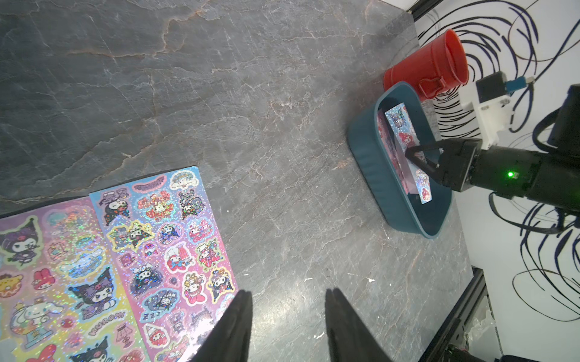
Q: If you push the red cup sideways from its right side, as seen from the camera, does it move away from the gripper or toward the gripper?
A: toward the gripper
Q: For someone facing the lens head-on, which arm, right or left, could reach the red cup without crossing their body?
A: left
